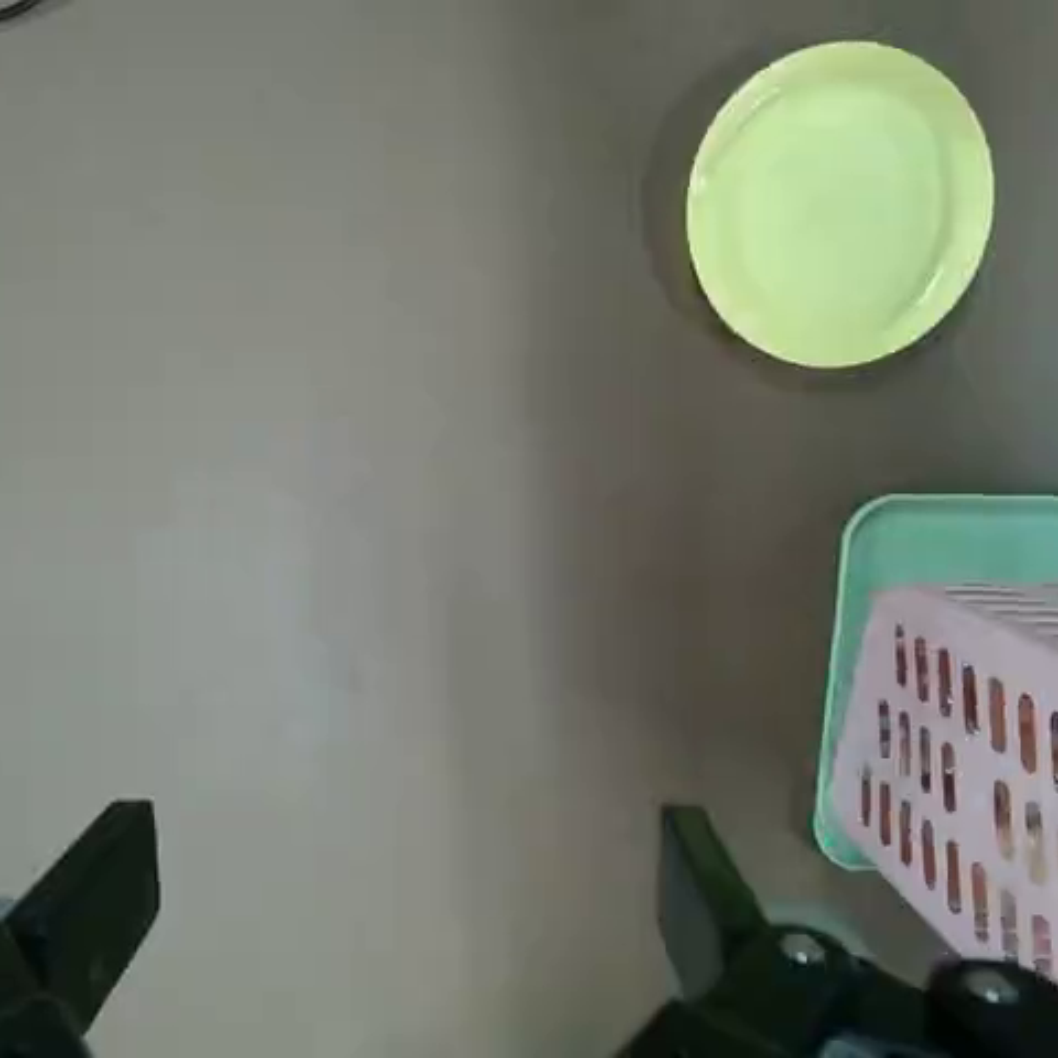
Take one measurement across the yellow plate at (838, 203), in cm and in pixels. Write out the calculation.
Real size ≈ 18.7 cm
Edges: (686, 204), (992, 204)
Size in the image = 992 - 686 = 306 px
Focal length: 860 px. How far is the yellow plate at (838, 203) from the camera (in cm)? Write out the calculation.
Distance from the camera = focal length · real size / size in the image = 860 · 18.7 / 306 = 52.6 cm
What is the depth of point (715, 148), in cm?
50.6
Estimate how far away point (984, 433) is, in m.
0.552
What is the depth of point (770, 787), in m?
0.596
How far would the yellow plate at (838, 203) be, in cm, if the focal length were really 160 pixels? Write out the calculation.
Distance from the camera = focal length · real size / size in the image = 160 · 18.7 / 306 = 9.8 cm
